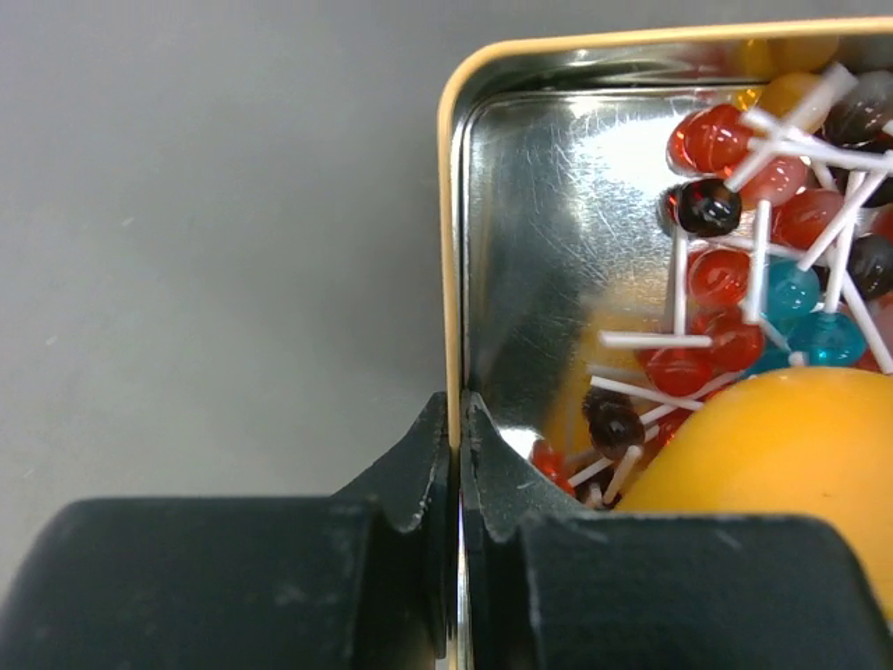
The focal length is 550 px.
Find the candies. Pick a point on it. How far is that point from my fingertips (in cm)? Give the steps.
Where the fingertips would meet: at (457, 406), depth: about 14.9 cm
Candies: at (719, 279), depth: about 13.0 cm
Ahead = object depth - fingertip depth = 13.0 - 14.9 = -1.9 cm
Right of the fingertips: about 6.3 cm
Down from the fingertips: about -3.3 cm
Distance = sqrt(ahead^2 + right^2 + down^2) = sqrt((-1.9)^2 + 6.3^2 + (-3.3)^2) = 7.4 cm
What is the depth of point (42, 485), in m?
0.203
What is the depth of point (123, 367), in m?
0.182
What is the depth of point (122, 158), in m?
0.162
